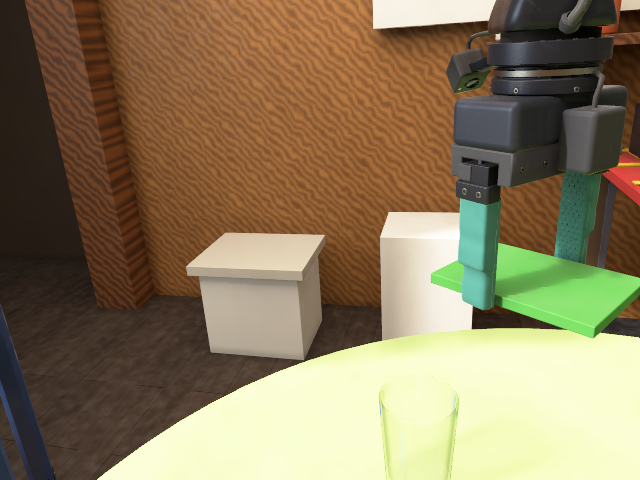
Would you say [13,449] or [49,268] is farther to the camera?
[49,268]

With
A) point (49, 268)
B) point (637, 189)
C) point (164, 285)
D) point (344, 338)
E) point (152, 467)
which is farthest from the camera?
point (49, 268)

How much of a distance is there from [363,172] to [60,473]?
1518 mm

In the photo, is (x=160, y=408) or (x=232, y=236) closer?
(x=160, y=408)

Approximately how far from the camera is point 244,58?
6.881ft

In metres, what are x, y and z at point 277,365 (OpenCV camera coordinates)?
(-0.166, 0.489, 1.972)

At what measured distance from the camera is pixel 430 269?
1.812 meters

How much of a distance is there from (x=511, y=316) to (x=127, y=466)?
199.9 cm

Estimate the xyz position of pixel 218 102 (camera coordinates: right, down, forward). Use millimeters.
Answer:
(-439, -595, 2190)

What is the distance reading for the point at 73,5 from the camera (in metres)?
2.011

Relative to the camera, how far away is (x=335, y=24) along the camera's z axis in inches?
77.56

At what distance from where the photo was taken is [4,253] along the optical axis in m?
3.303

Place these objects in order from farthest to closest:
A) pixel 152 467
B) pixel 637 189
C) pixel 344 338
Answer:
pixel 344 338
pixel 637 189
pixel 152 467

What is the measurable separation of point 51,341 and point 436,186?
181.4cm

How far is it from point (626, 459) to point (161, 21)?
220.9 centimetres

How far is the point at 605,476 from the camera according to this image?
457 millimetres

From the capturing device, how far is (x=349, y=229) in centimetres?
226.0

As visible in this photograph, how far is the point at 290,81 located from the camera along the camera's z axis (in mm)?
2088

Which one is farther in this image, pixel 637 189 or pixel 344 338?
pixel 344 338

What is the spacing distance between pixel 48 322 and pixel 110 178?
77.8cm

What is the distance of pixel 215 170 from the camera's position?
230.8 centimetres

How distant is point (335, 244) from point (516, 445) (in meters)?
1.817

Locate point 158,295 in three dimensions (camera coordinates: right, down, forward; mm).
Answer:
(-839, 288, 2628)
